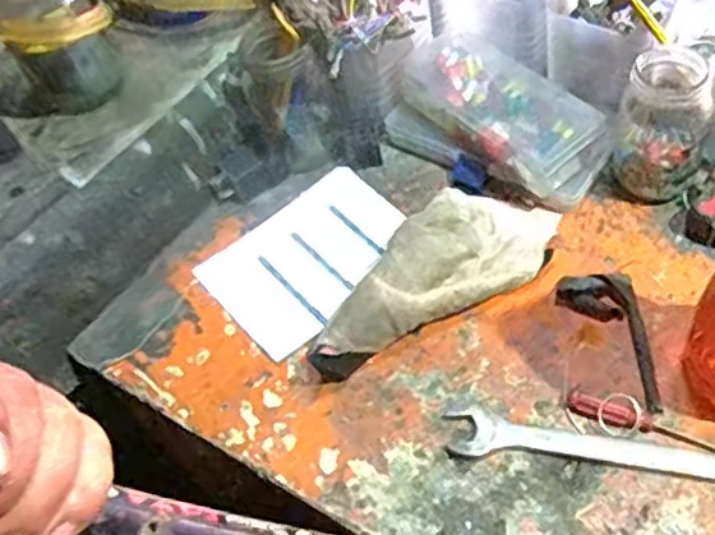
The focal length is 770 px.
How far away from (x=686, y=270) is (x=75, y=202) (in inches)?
16.48

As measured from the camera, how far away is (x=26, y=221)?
1.748ft

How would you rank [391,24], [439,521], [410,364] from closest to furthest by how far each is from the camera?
[439,521], [410,364], [391,24]

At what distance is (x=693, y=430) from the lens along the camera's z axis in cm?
44.3

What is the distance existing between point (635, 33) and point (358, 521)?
0.379 m

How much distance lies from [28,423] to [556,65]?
18.17 inches

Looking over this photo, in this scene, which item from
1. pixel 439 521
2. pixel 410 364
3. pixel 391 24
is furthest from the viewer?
pixel 391 24

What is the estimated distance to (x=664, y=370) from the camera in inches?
18.70

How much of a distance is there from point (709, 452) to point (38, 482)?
349 millimetres

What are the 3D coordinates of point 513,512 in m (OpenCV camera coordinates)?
(0.091, 0.140, 0.441)

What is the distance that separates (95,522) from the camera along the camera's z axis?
315mm

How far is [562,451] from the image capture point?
1.501ft

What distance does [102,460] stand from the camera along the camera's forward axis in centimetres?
30.8

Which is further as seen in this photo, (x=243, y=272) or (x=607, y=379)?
(x=243, y=272)

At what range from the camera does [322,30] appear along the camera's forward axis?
554 mm

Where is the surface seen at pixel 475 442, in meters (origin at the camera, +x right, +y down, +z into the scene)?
(0.073, 0.105, 0.466)

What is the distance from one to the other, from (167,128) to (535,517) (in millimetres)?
370

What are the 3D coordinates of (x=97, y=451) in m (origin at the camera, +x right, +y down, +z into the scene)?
(-0.093, 0.067, 0.306)

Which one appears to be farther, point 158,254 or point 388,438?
point 158,254

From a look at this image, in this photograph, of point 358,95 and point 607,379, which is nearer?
point 607,379

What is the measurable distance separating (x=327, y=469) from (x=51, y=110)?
0.332 m

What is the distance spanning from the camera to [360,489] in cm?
46.8

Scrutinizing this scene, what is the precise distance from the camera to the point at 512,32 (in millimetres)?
599
